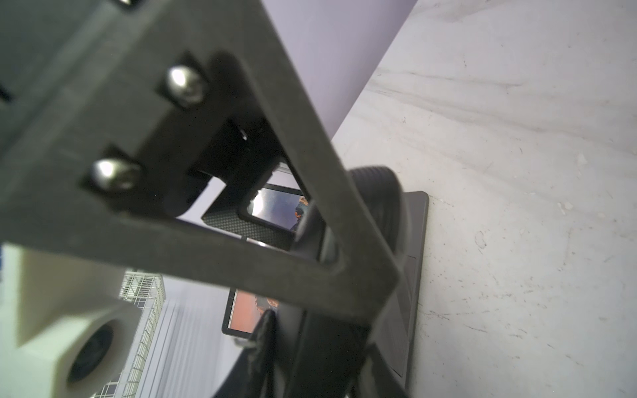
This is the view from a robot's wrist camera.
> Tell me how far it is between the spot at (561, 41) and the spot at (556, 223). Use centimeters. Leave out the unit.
15.8
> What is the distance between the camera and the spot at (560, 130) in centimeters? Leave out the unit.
19.3
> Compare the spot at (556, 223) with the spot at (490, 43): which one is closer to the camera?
spot at (556, 223)
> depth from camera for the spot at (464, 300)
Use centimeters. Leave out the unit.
23.5
